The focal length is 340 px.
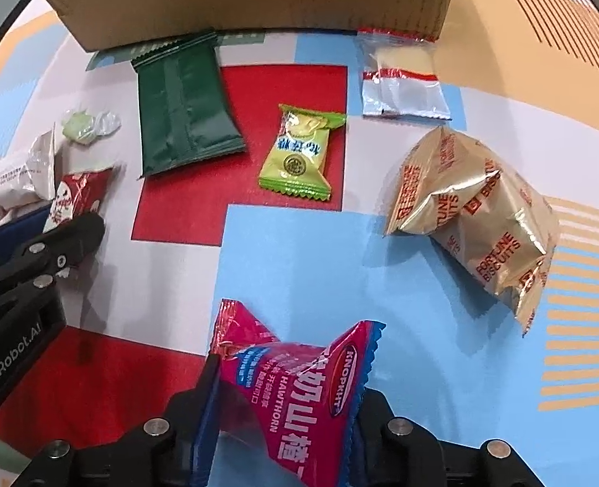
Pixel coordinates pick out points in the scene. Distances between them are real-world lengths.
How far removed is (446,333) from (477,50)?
0.170 m

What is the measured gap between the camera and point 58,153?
173mm

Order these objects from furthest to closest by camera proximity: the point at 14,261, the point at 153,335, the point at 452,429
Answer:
1. the point at 153,335
2. the point at 452,429
3. the point at 14,261

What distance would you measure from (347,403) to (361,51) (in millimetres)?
176

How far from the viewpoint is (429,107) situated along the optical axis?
0.150 m

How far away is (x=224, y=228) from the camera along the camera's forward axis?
148 millimetres

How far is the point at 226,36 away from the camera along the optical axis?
0.182 meters

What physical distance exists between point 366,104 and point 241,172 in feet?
0.231

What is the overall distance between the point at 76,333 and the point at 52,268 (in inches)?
1.96

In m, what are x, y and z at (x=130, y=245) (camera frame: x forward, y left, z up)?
(0.151, 0.081, 0.000)

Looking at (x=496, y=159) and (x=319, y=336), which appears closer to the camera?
(x=496, y=159)

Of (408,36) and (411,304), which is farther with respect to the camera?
(408,36)

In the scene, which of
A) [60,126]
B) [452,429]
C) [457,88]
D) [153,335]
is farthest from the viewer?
[60,126]

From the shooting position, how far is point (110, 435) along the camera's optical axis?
12.6 cm

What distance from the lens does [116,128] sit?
170 millimetres

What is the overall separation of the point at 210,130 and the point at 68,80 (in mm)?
153

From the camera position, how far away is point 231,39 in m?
0.181

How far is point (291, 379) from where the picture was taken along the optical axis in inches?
3.38

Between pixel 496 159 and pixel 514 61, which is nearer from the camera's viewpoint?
pixel 496 159

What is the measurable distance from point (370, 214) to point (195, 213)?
0.079 m

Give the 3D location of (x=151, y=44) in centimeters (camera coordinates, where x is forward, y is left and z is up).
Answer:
(18.9, 9.7, 13.8)

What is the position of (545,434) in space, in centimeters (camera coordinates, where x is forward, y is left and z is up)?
(11.0, -11.9, -8.5)

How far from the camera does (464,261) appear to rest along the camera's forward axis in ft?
0.388
